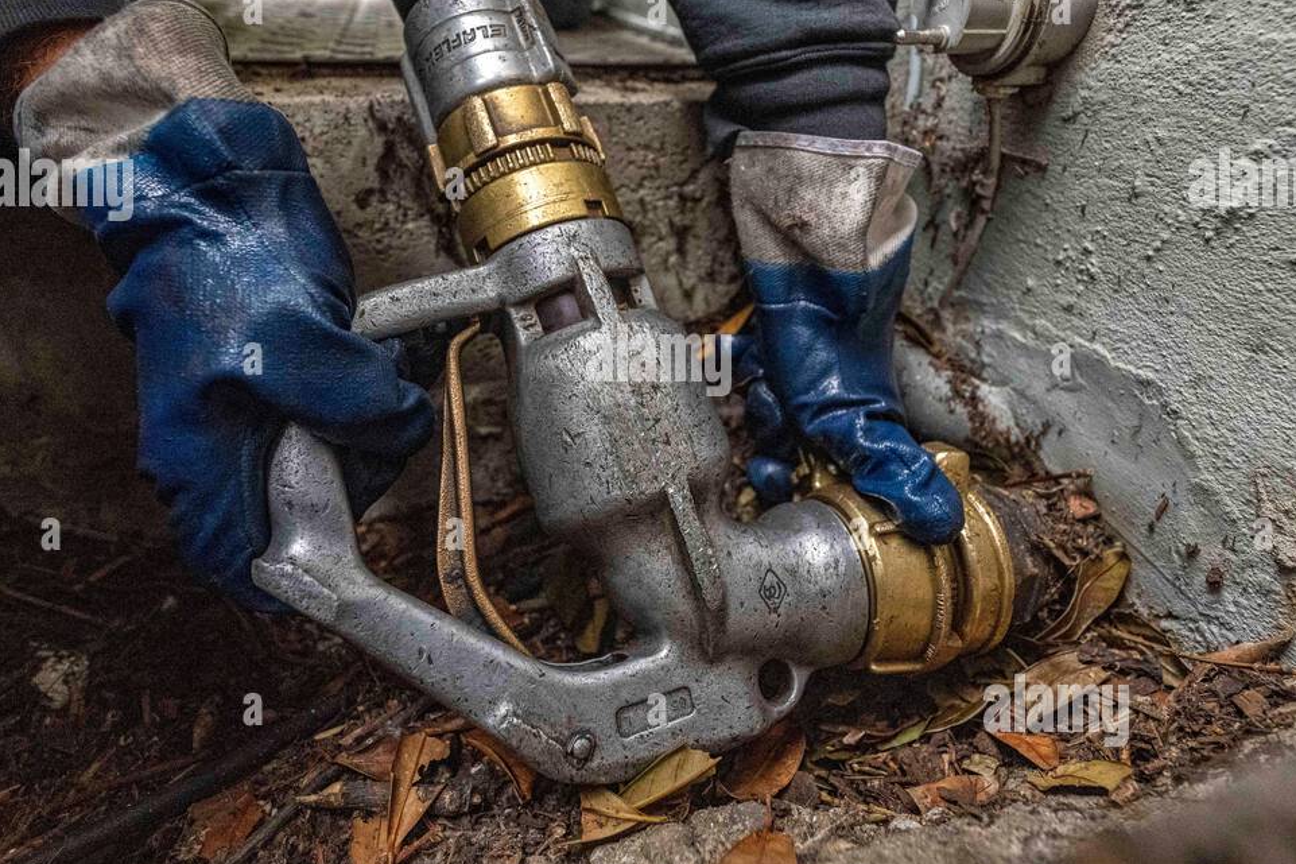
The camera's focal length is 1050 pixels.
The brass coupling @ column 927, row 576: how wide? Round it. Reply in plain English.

From the image, the width of the brass coupling @ column 927, row 576 is estimated at 7 cm.

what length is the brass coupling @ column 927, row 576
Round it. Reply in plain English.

End to end, the brass coupling @ column 927, row 576 spans about 10 cm.

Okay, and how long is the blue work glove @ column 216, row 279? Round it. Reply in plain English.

Measured end to end, the blue work glove @ column 216, row 279 is approximately 24 cm.

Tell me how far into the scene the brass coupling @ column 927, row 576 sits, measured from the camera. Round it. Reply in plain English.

From the viewpoint of this photo, the brass coupling @ column 927, row 576 is 46 cm away.

